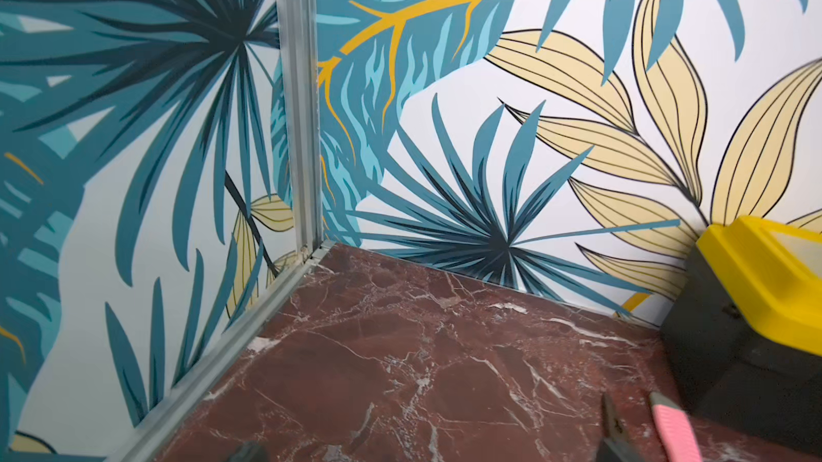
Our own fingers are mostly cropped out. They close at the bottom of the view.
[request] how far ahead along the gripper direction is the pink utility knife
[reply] About 7.5 inches along the axis.
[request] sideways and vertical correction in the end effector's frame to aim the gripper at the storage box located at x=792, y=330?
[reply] It's 12.1 inches right and 3.7 inches down.
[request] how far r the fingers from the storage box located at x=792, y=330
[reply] Roughly 14.4 inches.
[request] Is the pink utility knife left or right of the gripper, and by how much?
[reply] From here, 10.1 inches right.
